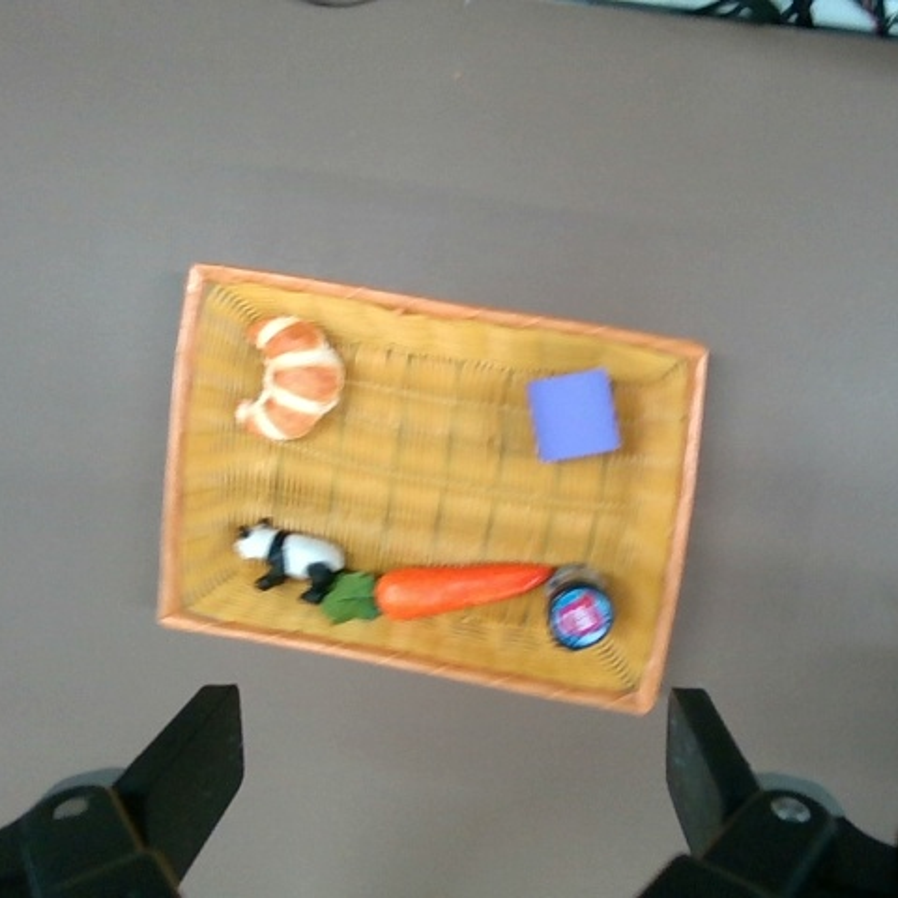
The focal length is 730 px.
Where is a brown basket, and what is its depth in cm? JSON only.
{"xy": [421, 472], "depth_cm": 61.0}
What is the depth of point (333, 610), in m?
0.586
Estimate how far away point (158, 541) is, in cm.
63.2
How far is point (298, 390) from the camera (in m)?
0.560
